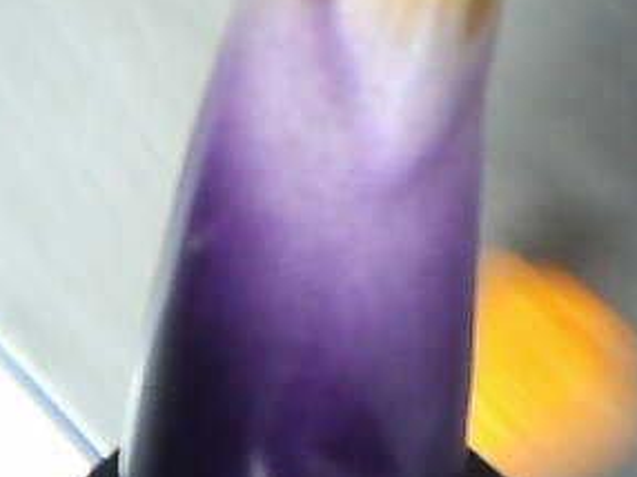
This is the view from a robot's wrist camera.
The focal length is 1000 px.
how far apart the spot at pixel (174, 277) and the spot at pixel (419, 219)
In centimetres, please.
Answer:
2.2
I want to know how far the spot at pixel (299, 83) is from the camera. In centimetres, please.
Answer:
8.5
Give me the direct distance from the spot at pixel (226, 286) to the glossy dark-purple eggplant seen at (335, 219). In centimetres, please.
Answer:
1.1
Give me the depth of the glossy dark-purple eggplant seen at (335, 219). In centimetres, please.
Answer:
8.3
distance from camera to the spot at pixel (174, 277), in centimetres?
Answer:
8.8
What distance is the spot at pixel (226, 286) from the camera at, in centimetres?
Answer:
8.4
Quick one: depth of the spot at pixel (393, 313), in centimetres?
Answer:
8.4
